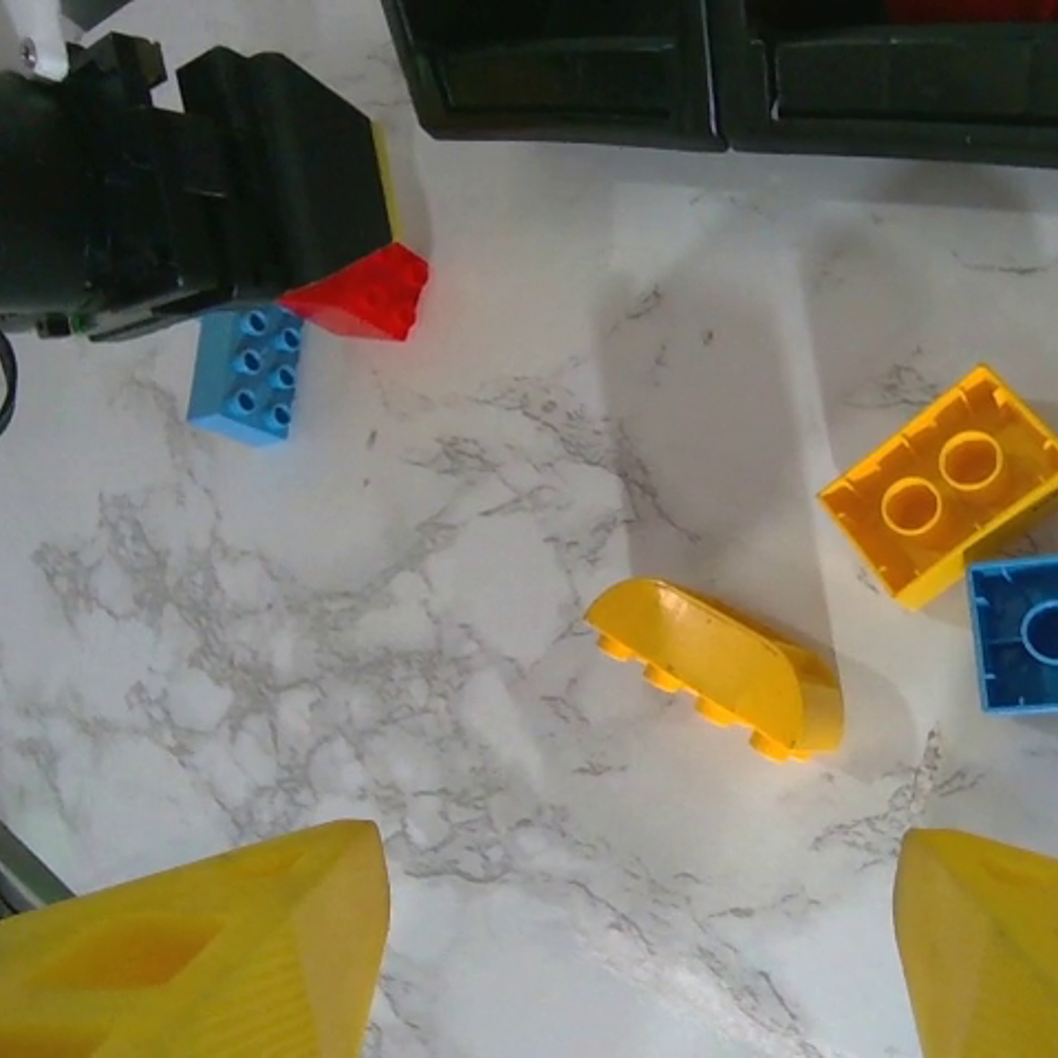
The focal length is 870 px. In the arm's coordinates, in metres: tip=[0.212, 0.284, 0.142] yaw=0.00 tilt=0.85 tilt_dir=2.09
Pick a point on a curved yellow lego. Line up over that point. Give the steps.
Curved yellow lego: pixel (713, 662)
Spot straight below the gripper: (918, 827)
Gap right in the image ~ -0.036 m
Gap up in the image ~ 0.036 m
Image right, in the arm's axes = (cos(yaw), sin(yaw)) = (cos(0.00), sin(0.00)) = (1.000, 0.000)
Image up, in the arm's axes = (-sin(yaw), cos(yaw)) = (0.000, 1.000)
Move = gap right * image right + gap up * image up = -0.036 * (1.000, 0.000) + 0.036 * (0.000, 1.000) = (-0.036, 0.036) m
New position = tip + move = (0.212, 0.284) + (-0.036, 0.036) = (0.176, 0.320) m
Distance to move = sqrt((-0.036)**2 + 0.036**2) = 0.051 m
Lined up before the move (within 0.02 m)? 0.051 >= 0.02, so no
